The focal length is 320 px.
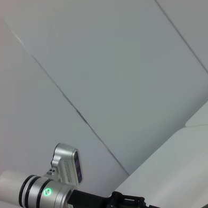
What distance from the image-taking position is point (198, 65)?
107.2cm

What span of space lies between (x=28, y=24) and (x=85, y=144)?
1.263 feet

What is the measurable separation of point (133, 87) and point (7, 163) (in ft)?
1.428

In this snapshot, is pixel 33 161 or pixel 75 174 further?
pixel 33 161

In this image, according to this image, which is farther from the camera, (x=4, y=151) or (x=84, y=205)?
(x=4, y=151)

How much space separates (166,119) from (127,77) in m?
0.186

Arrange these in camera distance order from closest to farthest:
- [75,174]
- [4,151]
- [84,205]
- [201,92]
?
[84,205], [75,174], [4,151], [201,92]

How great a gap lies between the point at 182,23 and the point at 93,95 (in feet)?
1.261

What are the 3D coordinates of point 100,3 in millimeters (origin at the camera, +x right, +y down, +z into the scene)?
(-12, -307, 993)

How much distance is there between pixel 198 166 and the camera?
66.6 centimetres

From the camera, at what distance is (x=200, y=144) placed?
760 mm

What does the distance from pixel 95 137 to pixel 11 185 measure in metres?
0.427

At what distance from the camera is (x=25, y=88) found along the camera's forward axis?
925mm

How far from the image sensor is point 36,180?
0.569 meters

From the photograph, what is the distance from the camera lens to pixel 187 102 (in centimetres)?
105.5

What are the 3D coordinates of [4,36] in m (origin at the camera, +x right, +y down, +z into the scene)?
(-0.276, -0.188, 0.915)

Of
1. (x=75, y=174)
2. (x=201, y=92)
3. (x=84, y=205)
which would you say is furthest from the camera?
(x=201, y=92)

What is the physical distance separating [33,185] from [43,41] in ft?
1.657

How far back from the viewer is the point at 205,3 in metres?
1.087

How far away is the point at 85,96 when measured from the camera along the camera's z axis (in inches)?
38.28

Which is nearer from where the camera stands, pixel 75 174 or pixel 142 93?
pixel 75 174

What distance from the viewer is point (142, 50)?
102.5 centimetres

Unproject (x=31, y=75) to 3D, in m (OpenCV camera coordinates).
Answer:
(-0.208, -0.082, 0.931)
